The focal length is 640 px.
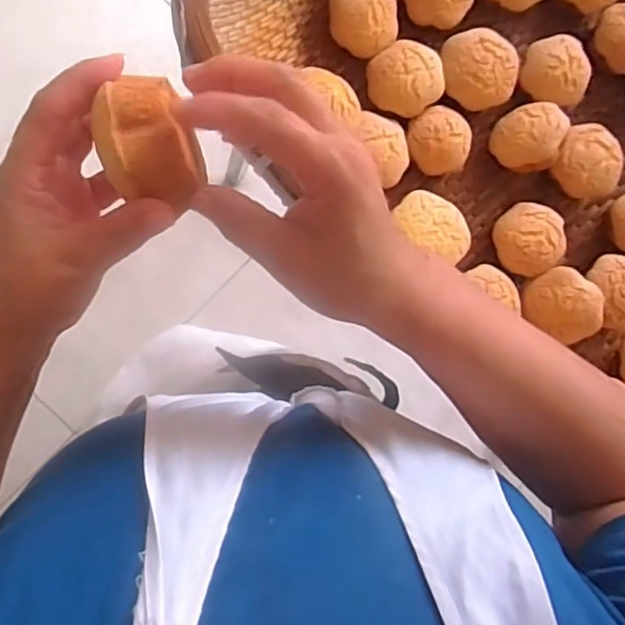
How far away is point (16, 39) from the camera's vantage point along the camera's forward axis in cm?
116.2

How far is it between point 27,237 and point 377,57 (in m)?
0.45

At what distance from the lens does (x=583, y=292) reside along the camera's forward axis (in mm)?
624

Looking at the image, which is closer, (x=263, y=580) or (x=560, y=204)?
(x=263, y=580)

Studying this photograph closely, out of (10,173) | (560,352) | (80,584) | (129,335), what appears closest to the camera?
(80,584)

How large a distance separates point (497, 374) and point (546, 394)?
0.03 m

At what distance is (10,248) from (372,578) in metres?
0.21

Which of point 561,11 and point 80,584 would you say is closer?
point 80,584

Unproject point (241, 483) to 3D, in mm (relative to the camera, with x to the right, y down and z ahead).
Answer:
(-34, 79, 295)

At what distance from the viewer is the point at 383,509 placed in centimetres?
29.3

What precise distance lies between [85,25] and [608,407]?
121.2 centimetres

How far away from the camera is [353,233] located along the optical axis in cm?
27.2

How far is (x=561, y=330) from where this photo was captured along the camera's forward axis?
25.18 inches

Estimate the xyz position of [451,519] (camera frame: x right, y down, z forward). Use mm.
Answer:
(59, 91, 294)

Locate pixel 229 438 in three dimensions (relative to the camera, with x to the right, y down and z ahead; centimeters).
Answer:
(-4.3, 6.4, 32.3)

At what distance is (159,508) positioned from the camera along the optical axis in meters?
0.27

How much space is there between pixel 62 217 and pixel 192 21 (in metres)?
0.21

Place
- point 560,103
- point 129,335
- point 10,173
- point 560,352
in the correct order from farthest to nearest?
point 129,335 → point 560,103 → point 560,352 → point 10,173

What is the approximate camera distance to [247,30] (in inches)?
22.32

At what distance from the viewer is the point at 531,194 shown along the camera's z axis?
2.231 feet

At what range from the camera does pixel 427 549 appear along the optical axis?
0.903 feet

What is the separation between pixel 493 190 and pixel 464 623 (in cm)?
51.0

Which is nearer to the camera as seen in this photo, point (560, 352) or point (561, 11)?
point (560, 352)
